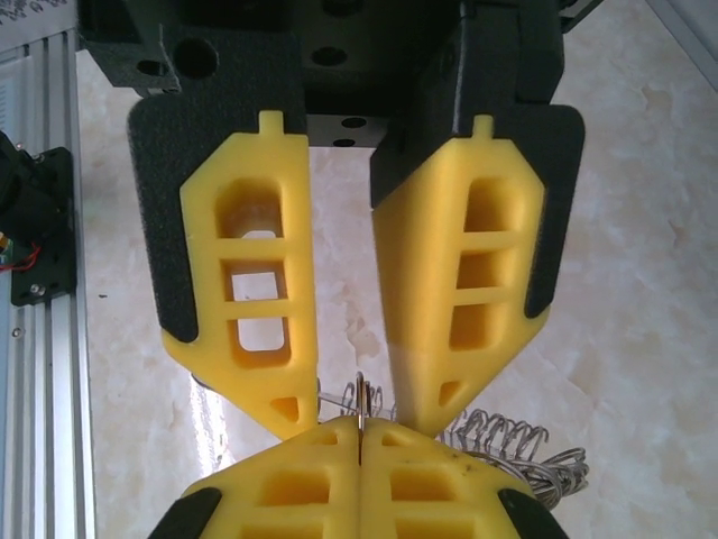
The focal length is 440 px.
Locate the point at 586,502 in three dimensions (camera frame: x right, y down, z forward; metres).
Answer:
(0.180, 0.181, 0.347)

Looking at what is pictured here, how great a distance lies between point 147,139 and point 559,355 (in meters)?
0.39

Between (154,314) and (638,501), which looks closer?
(638,501)

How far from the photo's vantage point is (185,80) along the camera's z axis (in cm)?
6.7

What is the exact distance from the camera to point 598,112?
1.531 feet

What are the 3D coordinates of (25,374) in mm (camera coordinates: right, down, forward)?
(-348, 104, 454)

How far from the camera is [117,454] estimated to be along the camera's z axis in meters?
0.41

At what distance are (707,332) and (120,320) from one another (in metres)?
0.56

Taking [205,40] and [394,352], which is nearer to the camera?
[205,40]

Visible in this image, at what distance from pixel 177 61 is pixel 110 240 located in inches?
19.63

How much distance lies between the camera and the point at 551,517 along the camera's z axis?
0.06m

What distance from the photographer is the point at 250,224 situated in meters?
0.10

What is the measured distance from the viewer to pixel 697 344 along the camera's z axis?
376 mm

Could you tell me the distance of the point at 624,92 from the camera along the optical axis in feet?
1.54

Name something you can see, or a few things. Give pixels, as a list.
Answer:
- keyring (511,441)

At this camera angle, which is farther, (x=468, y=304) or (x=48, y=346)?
(x=48, y=346)

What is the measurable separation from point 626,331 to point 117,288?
19.98 inches

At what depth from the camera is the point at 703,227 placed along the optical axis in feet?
1.34
